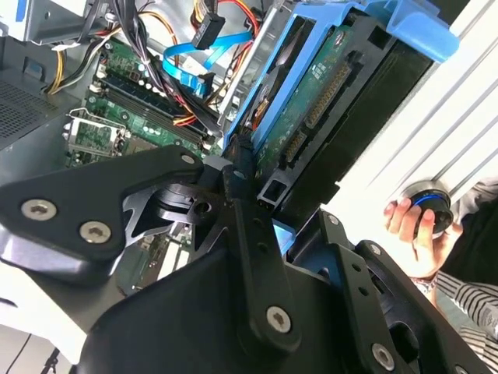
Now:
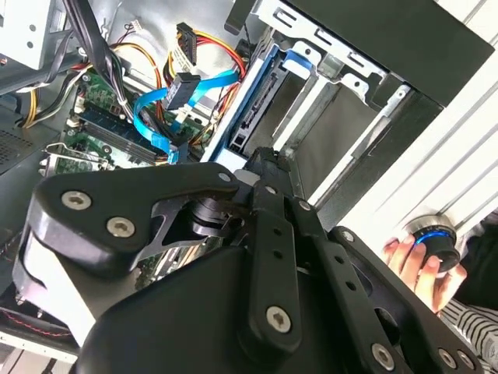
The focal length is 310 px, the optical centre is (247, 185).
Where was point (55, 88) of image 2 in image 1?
[79, 57]
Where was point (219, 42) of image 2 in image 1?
[236, 0]
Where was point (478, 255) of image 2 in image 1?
[472, 230]
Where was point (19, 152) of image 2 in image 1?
[46, 114]
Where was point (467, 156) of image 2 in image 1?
[459, 122]
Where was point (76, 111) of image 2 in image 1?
[99, 76]
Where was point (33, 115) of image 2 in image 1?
[58, 81]
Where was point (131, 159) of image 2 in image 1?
[147, 124]
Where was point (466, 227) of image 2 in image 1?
[459, 193]
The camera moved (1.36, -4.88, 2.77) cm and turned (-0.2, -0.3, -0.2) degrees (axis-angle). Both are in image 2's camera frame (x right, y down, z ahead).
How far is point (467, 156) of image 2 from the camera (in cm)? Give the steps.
In image 1: (459, 122)
Lens distortion: small
With the camera's turn undone = (459, 122) rotated by (0.2, 0.3, 0.2) degrees = (462, 121)
Parallax in y = 121 − 156 = -35 px
Pixels from centre = 121 − 185 = -64 px
Depth = (focal length × move down − pixels from centre × move ahead) / parallax = (310 × (-4.88) − (-64) × 2.77) / (-35) = (-1512.8 − (-177.28)) / (-35) = -1335.52 / (-35) = 38.2 cm
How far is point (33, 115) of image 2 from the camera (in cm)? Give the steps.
In image 1: (58, 81)
Lens distortion: small
With the camera's turn undone = (58, 81) rotated by (0.2, 0.3, 0.2) degrees = (60, 79)
Parallax in y = 79 − 115 = -36 px
Pixels from centre = 79 − 185 = -106 px
Depth = (focal length × move down − pixels from centre × move ahead) / parallax = (310 × (-4.88) − (-106) × 2.77) / (-36) = (-1512.8 − (-293.62)) / (-36) = -1219.18 / (-36) = 33.9 cm
